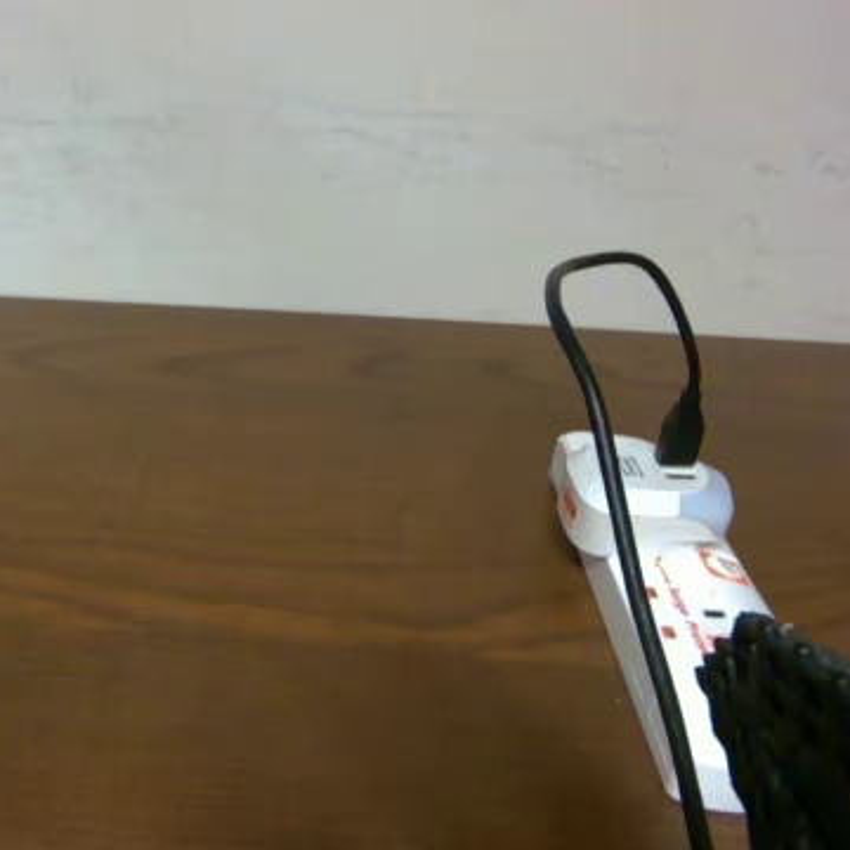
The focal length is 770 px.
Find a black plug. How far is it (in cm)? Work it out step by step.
Pixel: (681, 437)
Edges: (673, 466), (692, 391)
Size in the image = sqrt((692 - 673)**2 + (466 - 391)**2) = 77 px
Physical size ~ 3.4 cm
Distance from the camera = focal length * physical size / size in the image = 770 * 3.4 / 77 = 34.0 cm
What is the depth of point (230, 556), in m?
0.36
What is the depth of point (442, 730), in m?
0.28
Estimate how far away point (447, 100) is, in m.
0.53
